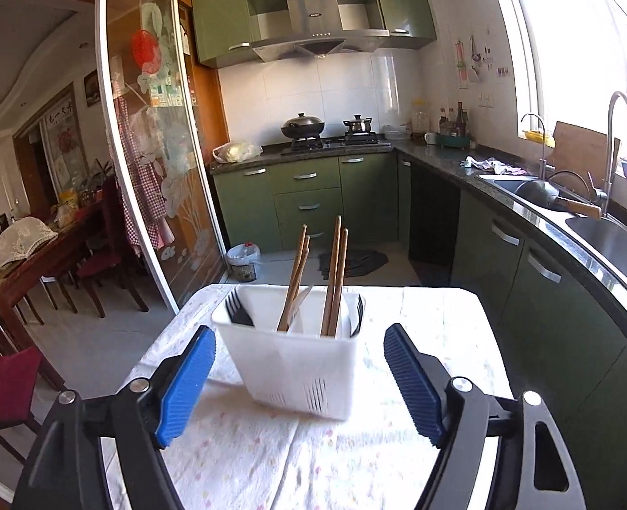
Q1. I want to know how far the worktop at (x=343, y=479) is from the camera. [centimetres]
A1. Around 21.8 centimetres

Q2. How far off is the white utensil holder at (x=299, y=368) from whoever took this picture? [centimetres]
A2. Around 24.1 centimetres

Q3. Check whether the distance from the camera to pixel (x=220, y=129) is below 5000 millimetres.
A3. Yes

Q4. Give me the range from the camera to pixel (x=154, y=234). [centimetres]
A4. Around 115.2 centimetres

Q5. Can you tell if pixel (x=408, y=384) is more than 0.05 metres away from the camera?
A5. Yes

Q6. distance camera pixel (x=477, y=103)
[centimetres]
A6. Around 133.4 centimetres

